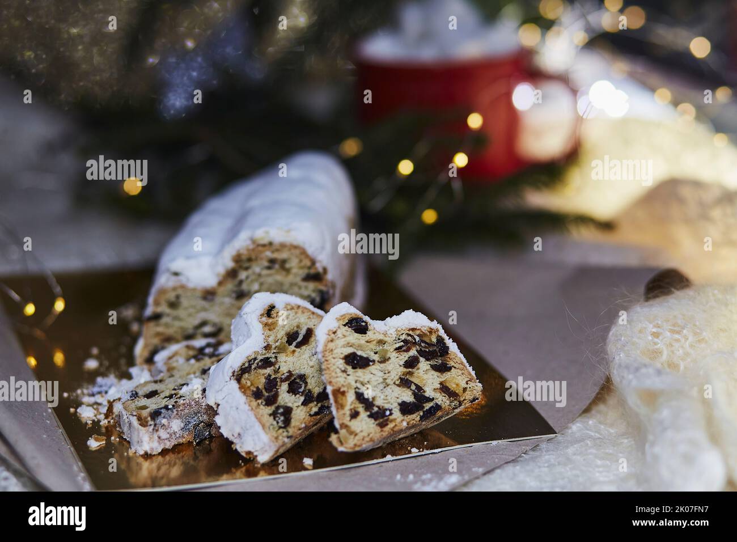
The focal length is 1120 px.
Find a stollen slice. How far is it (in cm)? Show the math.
Location: (270, 377)
Opposite edges: (258, 460), (282, 293)
Apparent size = √((282 − 258)² + (460 − 293)²) = 169 px
Physical size ≈ 6.8 cm
Depth = focal length × physical size ÷ apparent size = 1120 × 6.8 ÷ 169 = 45.1 cm
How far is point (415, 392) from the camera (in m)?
0.45
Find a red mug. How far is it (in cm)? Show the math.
Location: (464, 94)
Opposite edges: (358, 68), (576, 139)
Apparent size = √((576 − 358)² + (139 − 68)²) = 229 px
Physical size ≈ 12.9 cm
Depth = focal length × physical size ÷ apparent size = 1120 × 12.9 ÷ 229 = 63.1 cm
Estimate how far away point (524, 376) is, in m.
0.50
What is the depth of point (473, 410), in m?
0.47
